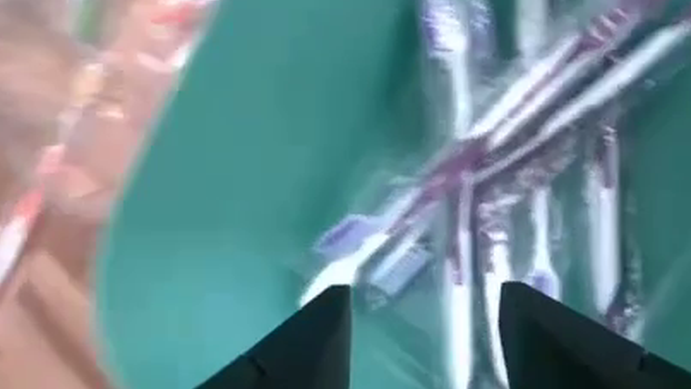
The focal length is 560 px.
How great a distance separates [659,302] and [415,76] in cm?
14.2

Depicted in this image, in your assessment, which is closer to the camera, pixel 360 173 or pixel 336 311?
pixel 336 311

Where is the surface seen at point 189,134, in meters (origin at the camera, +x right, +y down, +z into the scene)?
(-0.053, -0.021, 0.194)

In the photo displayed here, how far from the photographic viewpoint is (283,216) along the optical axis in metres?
0.255

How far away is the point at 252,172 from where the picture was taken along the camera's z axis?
0.743 ft

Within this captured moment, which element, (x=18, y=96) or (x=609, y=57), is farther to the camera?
(x=18, y=96)

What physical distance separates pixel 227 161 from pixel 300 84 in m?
0.042

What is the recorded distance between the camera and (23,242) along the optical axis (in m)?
0.390

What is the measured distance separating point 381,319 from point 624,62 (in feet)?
0.503

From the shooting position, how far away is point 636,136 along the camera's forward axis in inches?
8.50

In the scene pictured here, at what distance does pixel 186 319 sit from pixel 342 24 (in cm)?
12.8

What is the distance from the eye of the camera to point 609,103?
211 millimetres

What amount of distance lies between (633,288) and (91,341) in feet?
1.023

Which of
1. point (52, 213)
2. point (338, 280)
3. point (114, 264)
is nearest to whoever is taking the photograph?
point (114, 264)

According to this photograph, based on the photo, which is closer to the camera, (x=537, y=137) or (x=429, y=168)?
(x=537, y=137)

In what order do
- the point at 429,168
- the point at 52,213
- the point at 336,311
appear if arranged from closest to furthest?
the point at 336,311 → the point at 429,168 → the point at 52,213

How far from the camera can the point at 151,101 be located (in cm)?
34.6

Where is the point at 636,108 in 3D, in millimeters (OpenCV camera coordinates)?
(116, -34, 213)

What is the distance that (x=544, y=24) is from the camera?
23.0 centimetres

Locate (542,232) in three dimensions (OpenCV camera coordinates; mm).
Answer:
(83, 16, 227)

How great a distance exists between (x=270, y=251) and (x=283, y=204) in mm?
22

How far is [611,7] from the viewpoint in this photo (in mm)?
205

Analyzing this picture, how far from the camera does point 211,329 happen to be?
0.217m
